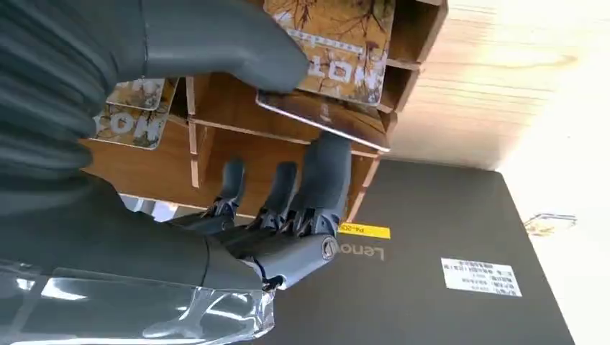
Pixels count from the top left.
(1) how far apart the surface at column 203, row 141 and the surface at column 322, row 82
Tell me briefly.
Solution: Straight line: 3.6 inches.
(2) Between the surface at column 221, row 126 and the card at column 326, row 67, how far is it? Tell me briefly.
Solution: It's about 2.5 inches.
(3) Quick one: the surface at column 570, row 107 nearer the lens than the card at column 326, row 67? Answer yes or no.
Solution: no
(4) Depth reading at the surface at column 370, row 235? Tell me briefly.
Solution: About 12.5 inches from the camera.
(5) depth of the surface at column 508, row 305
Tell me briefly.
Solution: I'd estimate 10.7 inches.
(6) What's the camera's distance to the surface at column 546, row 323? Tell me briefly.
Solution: That's 10.4 inches.
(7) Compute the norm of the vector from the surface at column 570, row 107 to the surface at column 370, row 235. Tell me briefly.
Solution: Just about 8.6 inches.
